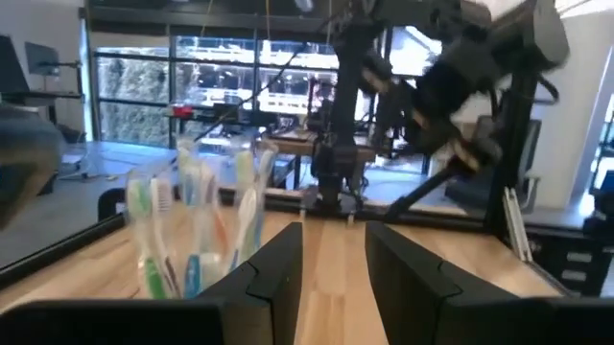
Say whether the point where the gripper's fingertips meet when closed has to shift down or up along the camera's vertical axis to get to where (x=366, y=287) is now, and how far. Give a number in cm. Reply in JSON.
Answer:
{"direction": "down", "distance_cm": 13.6}

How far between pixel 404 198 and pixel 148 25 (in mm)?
5178

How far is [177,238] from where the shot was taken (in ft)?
0.81

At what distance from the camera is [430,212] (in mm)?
740

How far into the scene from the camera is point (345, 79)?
621mm

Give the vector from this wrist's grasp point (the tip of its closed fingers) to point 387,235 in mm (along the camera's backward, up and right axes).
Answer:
(18, 1, 13)

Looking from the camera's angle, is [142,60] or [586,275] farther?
[142,60]

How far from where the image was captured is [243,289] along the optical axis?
0.197 ft

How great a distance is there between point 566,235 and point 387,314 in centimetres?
76.7

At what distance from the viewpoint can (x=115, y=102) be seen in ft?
15.69

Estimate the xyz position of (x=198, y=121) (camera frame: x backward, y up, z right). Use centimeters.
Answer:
(-463.0, 81.3, -165.4)

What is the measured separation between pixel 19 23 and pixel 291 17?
3.34m

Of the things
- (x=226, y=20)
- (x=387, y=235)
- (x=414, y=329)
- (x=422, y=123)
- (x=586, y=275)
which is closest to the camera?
(x=414, y=329)

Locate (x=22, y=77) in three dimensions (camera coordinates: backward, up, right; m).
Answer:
(-3.298, 1.057, -3.068)

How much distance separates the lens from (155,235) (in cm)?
24.4

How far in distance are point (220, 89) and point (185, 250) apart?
477.7cm

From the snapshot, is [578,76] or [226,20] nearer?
[578,76]

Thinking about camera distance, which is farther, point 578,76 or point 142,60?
point 142,60

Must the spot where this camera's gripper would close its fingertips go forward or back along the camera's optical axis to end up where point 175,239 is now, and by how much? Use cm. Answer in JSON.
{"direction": "forward", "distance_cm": 13.8}

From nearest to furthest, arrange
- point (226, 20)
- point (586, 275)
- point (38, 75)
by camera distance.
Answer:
1. point (586, 275)
2. point (38, 75)
3. point (226, 20)

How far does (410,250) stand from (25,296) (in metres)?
0.46

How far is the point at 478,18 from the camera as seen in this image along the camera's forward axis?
0.37 meters

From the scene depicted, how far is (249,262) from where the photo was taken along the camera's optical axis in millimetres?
73

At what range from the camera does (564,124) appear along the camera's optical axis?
11.501 ft

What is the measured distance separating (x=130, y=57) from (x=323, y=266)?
5321mm

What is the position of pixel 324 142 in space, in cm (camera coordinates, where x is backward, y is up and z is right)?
(-66.7, 7.1, 3.4)

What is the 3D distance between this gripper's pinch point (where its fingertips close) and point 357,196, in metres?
0.63
